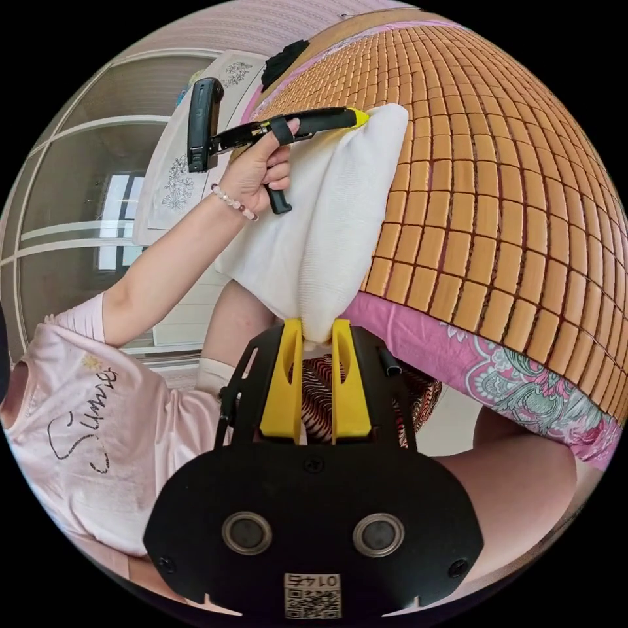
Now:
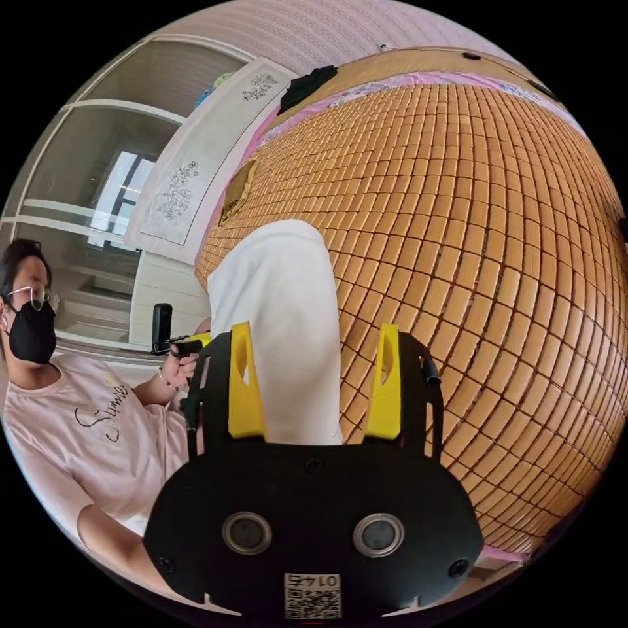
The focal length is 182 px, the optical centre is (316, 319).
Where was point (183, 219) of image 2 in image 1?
[189, 207]
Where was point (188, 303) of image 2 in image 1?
[210, 293]
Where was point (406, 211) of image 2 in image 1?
[436, 88]
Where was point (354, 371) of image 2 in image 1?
[457, 220]
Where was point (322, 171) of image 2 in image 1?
[334, 95]
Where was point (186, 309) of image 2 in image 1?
[209, 299]
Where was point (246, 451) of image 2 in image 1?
on the gripper
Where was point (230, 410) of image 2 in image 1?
on the gripper
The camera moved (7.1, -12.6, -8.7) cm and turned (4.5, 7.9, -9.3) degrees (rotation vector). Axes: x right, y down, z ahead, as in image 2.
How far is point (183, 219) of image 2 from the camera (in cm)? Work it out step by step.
In image 1: (189, 207)
Lens distortion: too large to triangulate
Depth ≈ 89.2 cm
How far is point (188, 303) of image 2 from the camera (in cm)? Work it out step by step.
In image 1: (210, 293)
Lens distortion: too large to triangulate
Depth ≈ 129.0 cm
